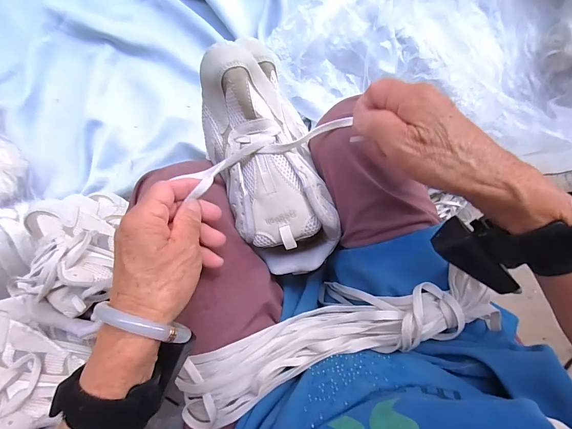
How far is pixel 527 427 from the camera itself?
180mm

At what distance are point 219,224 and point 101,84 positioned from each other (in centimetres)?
57.8

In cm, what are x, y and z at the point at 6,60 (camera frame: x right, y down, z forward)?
(-66.9, -36.9, 75.7)

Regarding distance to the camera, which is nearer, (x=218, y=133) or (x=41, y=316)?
(x=218, y=133)

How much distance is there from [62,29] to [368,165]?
77.5 centimetres

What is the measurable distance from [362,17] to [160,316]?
26.56 inches

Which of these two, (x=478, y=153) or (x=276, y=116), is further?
(x=276, y=116)

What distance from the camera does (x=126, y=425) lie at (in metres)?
0.207

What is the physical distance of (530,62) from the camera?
71.4 cm

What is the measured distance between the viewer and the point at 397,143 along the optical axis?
216mm

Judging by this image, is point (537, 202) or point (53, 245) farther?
point (53, 245)

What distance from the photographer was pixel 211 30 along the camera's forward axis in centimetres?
72.0

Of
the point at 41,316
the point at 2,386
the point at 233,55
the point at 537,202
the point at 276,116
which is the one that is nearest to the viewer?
the point at 537,202

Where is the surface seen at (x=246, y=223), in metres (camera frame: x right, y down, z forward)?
(-0.038, 0.009, 0.305)

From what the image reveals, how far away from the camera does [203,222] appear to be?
0.906 feet

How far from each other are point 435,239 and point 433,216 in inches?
2.20

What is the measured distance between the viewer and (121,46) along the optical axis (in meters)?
0.708

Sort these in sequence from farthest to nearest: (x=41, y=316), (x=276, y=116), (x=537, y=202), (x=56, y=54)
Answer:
(x=56, y=54) > (x=41, y=316) > (x=276, y=116) > (x=537, y=202)

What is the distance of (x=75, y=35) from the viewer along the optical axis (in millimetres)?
692

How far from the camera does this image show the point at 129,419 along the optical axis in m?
0.208

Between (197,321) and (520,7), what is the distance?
0.959 metres

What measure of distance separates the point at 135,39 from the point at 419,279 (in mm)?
777

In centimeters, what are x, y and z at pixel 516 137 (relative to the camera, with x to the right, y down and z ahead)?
(44.2, -14.8, 60.6)
